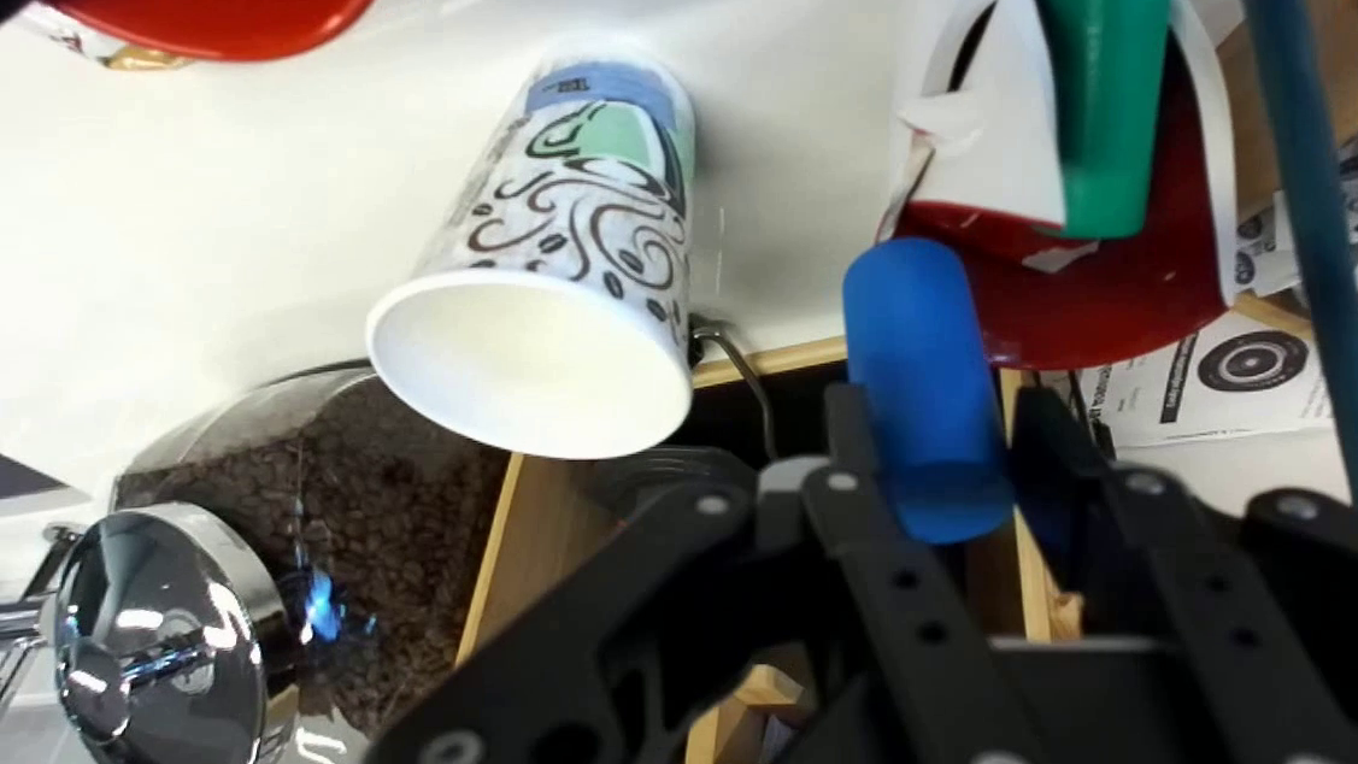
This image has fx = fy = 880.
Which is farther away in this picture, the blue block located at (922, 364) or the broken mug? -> That's the broken mug.
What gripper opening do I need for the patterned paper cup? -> About 72 mm, judging by the image.
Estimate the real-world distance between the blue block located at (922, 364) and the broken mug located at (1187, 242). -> Best guess: 94 mm.
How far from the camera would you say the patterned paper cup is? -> Maybe 216 mm.
